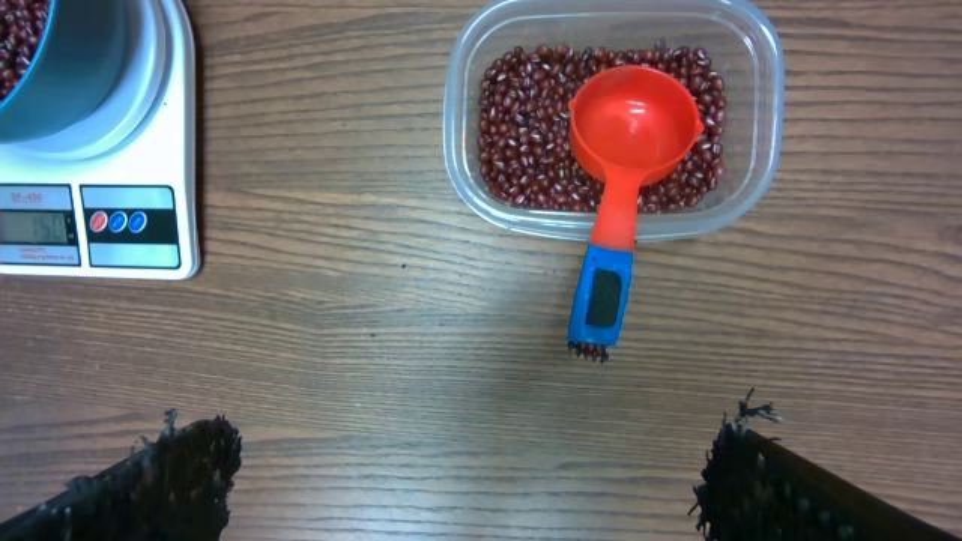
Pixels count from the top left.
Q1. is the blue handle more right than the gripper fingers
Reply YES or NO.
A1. YES

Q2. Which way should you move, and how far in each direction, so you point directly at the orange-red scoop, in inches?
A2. right 3.4, up 1.2

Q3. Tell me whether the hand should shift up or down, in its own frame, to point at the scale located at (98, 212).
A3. down

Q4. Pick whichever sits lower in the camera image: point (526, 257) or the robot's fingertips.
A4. the robot's fingertips

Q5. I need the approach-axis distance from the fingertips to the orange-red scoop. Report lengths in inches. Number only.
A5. 8.2

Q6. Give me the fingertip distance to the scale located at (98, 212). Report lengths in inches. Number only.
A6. 13.6

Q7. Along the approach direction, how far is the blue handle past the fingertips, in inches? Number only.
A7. 4.8

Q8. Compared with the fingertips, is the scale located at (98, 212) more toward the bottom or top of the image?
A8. top

